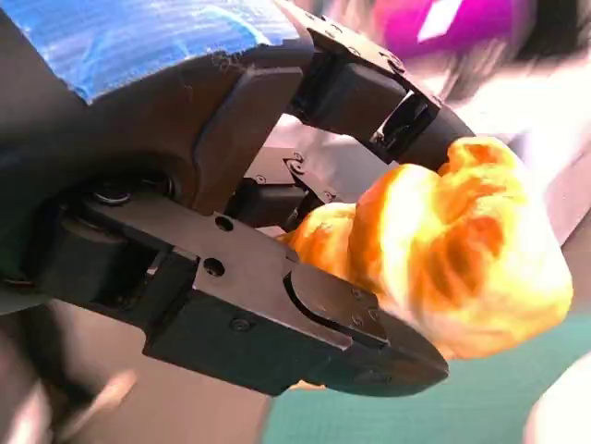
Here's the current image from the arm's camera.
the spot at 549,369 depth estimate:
13.6 in
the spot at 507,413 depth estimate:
12.5 in
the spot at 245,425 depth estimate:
14.7 in
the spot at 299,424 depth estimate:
14.2 in
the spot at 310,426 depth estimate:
14.0 in
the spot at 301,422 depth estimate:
14.3 in
